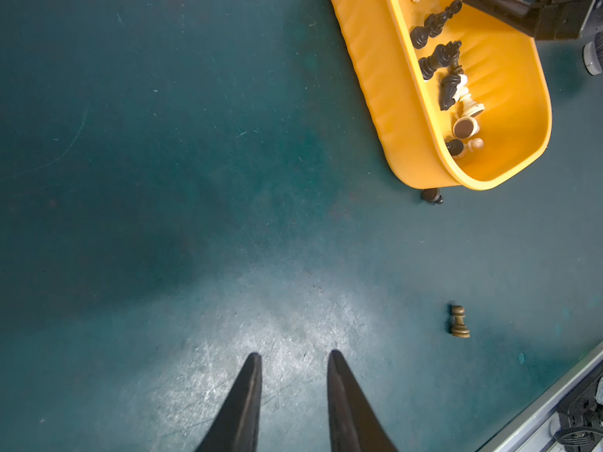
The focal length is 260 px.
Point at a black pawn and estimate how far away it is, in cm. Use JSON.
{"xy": [452, 79], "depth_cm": 26.5}
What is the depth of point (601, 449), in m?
0.332
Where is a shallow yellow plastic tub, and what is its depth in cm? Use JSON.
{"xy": [499, 58], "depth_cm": 25.4}
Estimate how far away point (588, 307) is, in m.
0.374
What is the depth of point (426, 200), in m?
0.253
